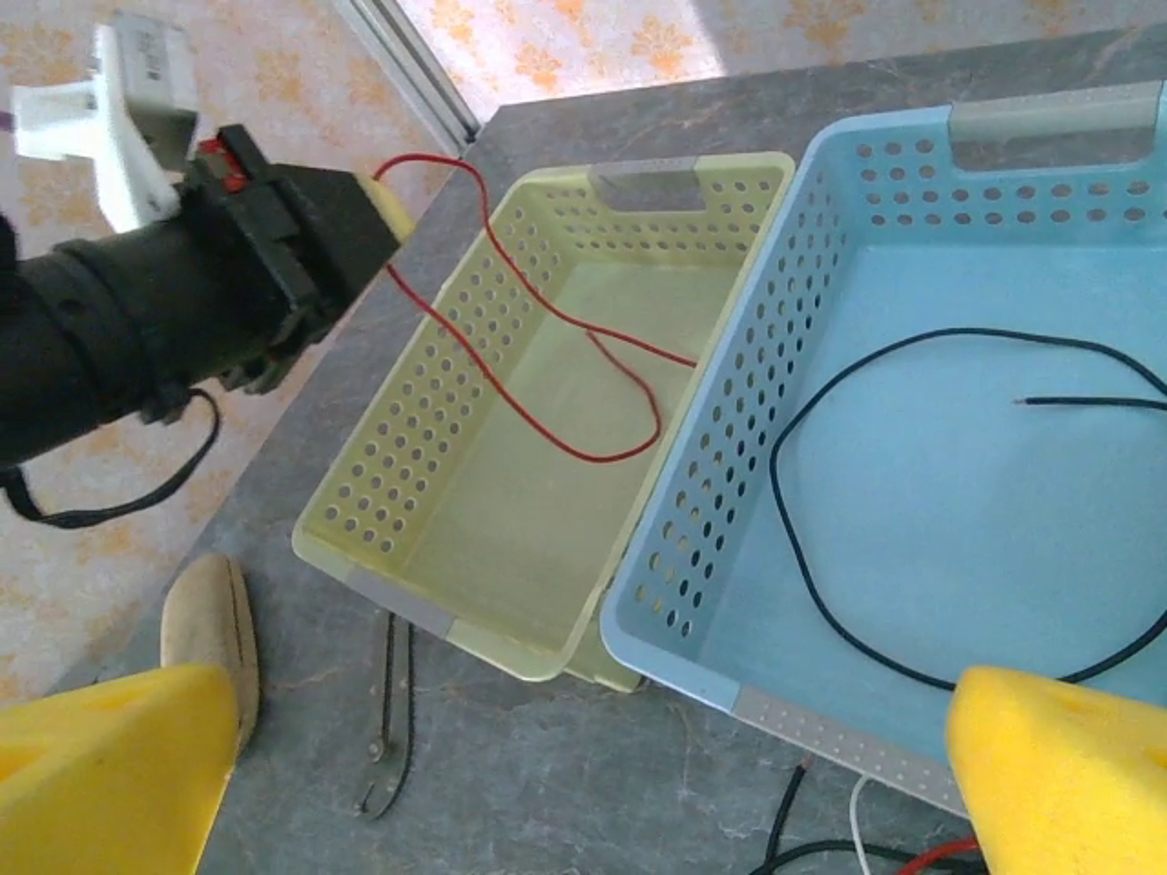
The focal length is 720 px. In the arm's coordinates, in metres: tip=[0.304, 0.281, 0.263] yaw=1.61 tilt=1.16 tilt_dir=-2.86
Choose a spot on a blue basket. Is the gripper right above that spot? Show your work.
Blue basket: pixel (981, 529)
Going straight down, the gripper lands at: (901, 868)
Error right in the image ≈ 0.065 m
Error up in the image ≈ 0.125 m
Image right, in the arm's axes = (cos(yaw), sin(yaw)) = (cos(1.61), sin(1.61)) = (-0.039, 0.999)
Image up, in the arm's axes = (-sin(yaw), cos(yaw)) = (-0.999, -0.039)
Move = error right × image right + error up × image up = 0.065 × (-0.039, 0.999) + 0.125 × (-0.999, -0.039) = (-0.127, 0.060) m
Goal = tip + move = (0.304, 0.281) + (-0.127, 0.060) = (0.177, 0.341) m
Distance to move = √((-0.127)² + 0.060²) = 0.140 m
Lined up (within 0.02 m)? 0.140 ≥ 0.02, so no
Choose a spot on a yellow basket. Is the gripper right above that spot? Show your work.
Yellow basket: pixel (487, 536)
Going straight down, the gripper lands at: (901, 868)
Error right in the image ≈ -0.200 m
Error up in the image ≈ 0.186 m
Image right, in the arm's axes = (cos(yaw), sin(yaw)) = (cos(1.61), sin(1.61)) = (-0.039, 0.999)
Image up, in the arm's axes = (-sin(yaw), cos(yaw)) = (-0.999, -0.039)
Move = error right × image right + error up × image up = -0.200 × (-0.039, 0.999) + 0.186 × (-0.999, -0.039) = (-0.178, -0.207) m
Goal = tip + move = (0.304, 0.281) + (-0.178, -0.207) = (0.126, 0.074) m
Distance to move = √((-0.178)² + (-0.207)²) = 0.273 m
Lined up (within 0.02 m)? 0.273 ≥ 0.02, so no
